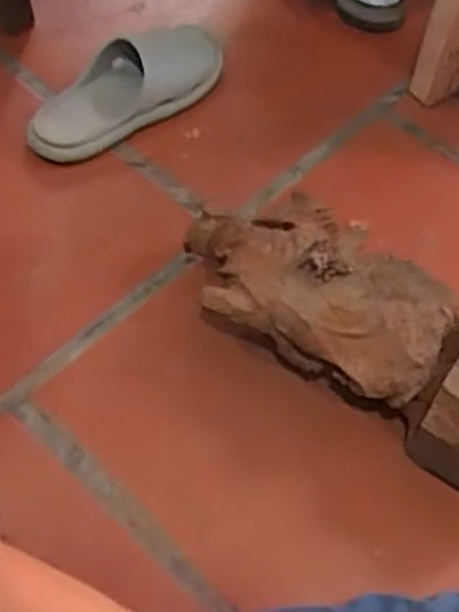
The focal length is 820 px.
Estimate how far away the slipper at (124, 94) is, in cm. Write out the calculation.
Edges: (26, 139), (218, 40)
True span across the view ≈ 25.1 cm
Apparent span = sqrt((218 - 26)^2 + (139 - 40)^2) = 216 px
Distance from the camera = focal length * true span / apparent span = 820 * 25.1 / 216 = 95.3 cm
